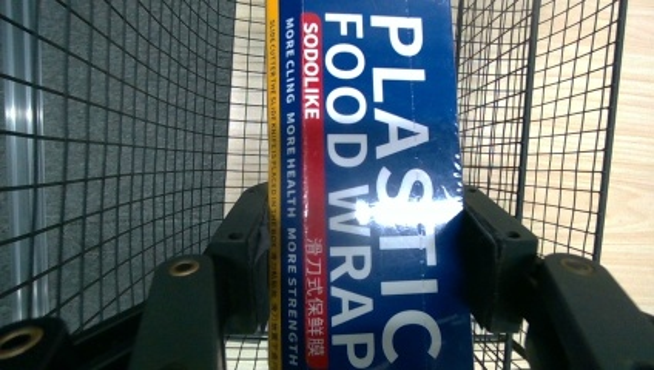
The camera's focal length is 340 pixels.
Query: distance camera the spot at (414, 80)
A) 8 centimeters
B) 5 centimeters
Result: A)
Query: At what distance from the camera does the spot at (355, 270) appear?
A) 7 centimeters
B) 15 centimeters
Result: A)
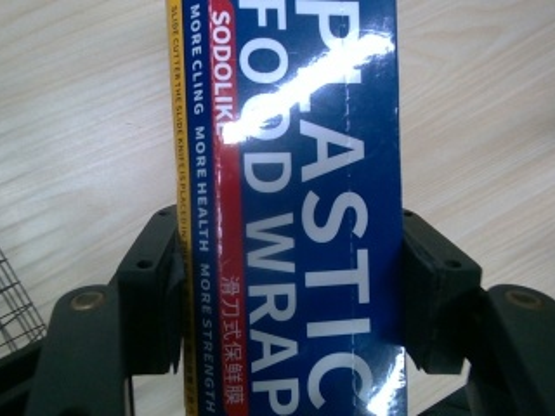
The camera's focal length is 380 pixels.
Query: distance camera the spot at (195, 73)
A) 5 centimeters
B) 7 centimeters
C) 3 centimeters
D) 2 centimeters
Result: B)
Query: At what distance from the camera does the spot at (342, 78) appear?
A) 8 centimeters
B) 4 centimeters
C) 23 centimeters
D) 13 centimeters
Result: A)
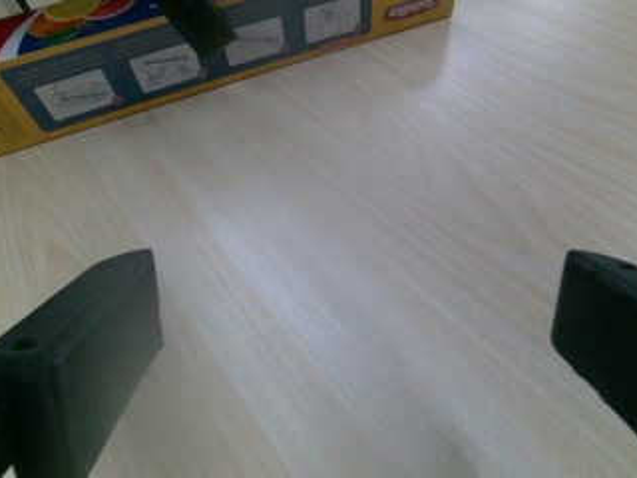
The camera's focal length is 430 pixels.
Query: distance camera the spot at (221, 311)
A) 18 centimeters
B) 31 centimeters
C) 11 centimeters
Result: A)
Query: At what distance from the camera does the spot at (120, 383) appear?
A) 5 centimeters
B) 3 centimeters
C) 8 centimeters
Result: C)
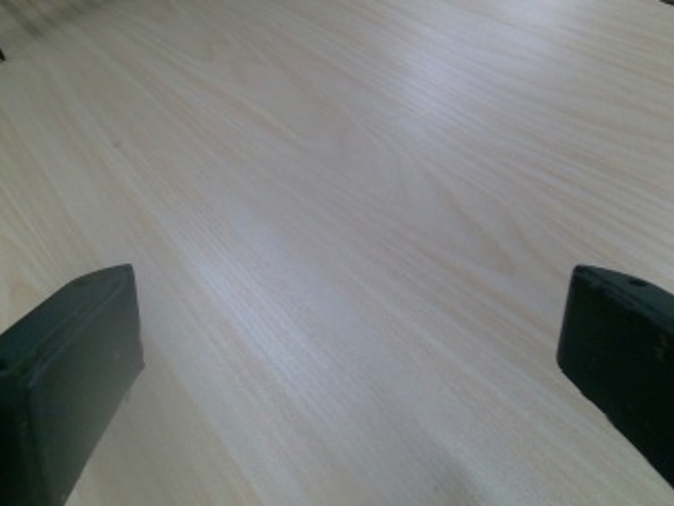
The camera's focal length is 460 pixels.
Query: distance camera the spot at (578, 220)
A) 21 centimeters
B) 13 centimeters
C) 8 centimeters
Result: A)
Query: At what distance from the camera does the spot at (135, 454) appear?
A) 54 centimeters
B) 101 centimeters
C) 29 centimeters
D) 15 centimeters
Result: D)
